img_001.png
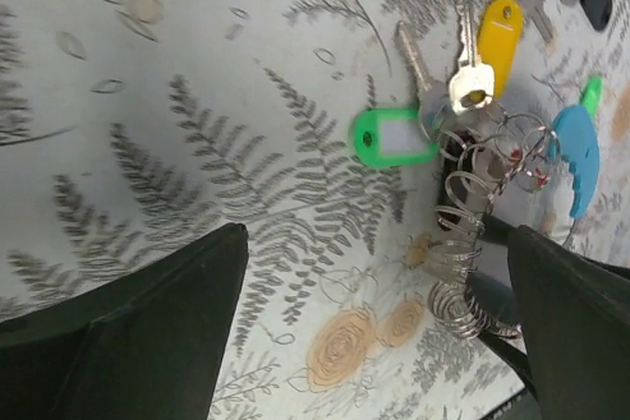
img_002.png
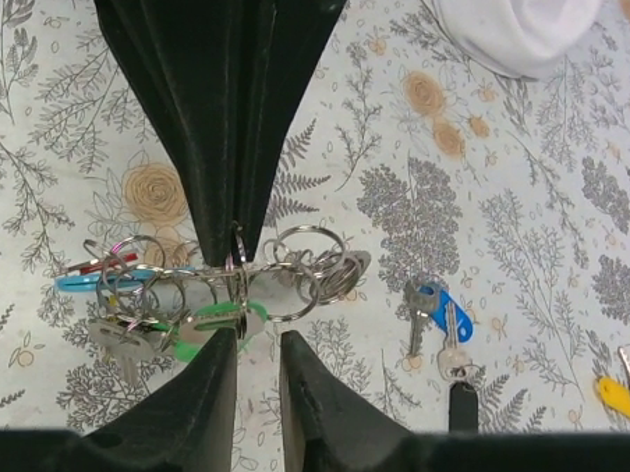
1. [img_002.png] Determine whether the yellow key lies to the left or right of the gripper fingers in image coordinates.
Right.
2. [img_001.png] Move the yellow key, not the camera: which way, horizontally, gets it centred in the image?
Left.
